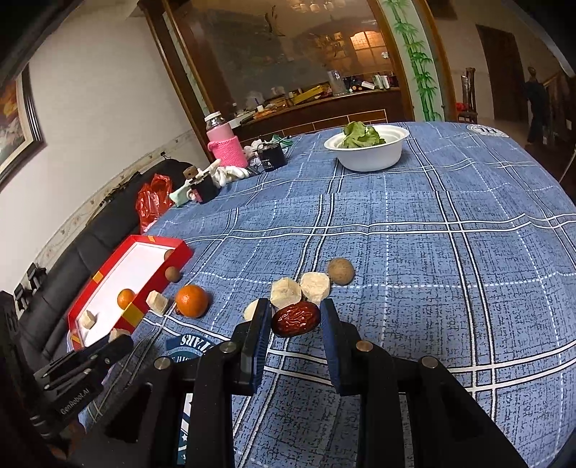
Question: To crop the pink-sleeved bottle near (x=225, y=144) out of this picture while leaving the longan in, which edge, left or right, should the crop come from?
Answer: left

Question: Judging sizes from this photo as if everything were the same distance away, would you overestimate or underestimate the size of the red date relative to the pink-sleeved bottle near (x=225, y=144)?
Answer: overestimate

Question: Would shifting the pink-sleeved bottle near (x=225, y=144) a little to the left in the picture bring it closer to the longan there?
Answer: no

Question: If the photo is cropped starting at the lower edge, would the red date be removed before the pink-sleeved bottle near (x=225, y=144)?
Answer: yes

